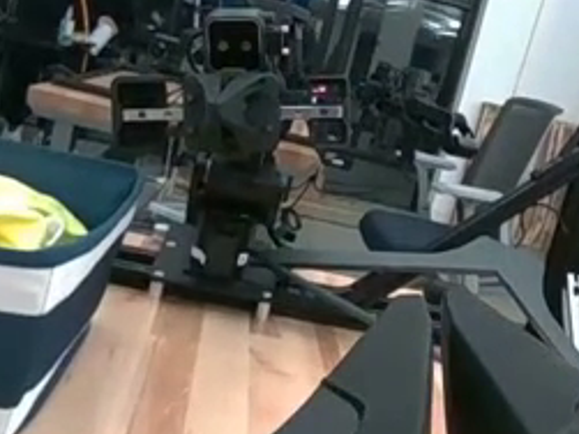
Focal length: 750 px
Q: Tell me the depth offset from the spot at pixel x=91, y=391 to the spot at pixel x=508, y=137.
A: ~231 centimetres
Q: Given 200 centimetres, is the spot at pixel x=559, y=252 nearer the camera than that?
A: Yes
Q: depth of the spot at pixel x=344, y=370
A: ~8 centimetres
Q: Work out how far the spot at pixel x=31, y=326 is from the camera's viewpoint.
A: ~42 centimetres
Q: So how far away from us is the spot at pixel x=188, y=379 in this picture?
A: ~60 centimetres
Q: Camera distance of the spot at pixel x=238, y=308?
A: ~77 centimetres
Q: Checking: how far is the spot at pixel x=238, y=308 from the spot at pixel x=31, y=326?
A: ~36 centimetres
